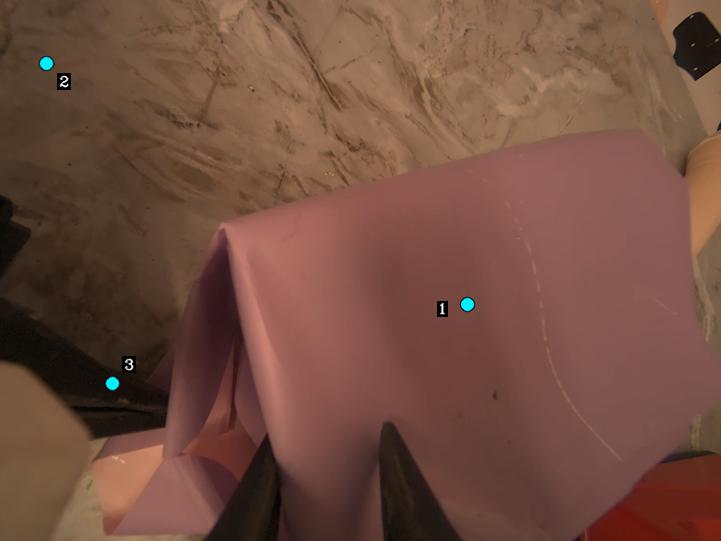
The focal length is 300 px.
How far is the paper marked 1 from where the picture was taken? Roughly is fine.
11 centimetres
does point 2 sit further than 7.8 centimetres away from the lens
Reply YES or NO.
YES
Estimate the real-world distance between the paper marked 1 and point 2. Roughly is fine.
22 centimetres
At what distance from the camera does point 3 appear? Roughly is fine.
10 centimetres
